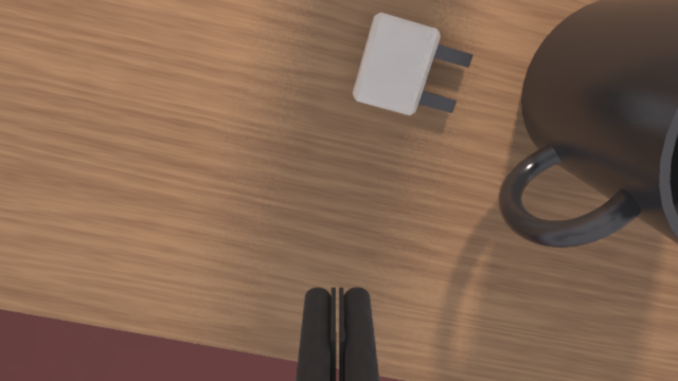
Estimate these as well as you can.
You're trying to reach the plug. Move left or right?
right
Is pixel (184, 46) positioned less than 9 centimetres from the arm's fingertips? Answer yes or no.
no
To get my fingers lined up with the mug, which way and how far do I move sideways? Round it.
9 centimetres to the right
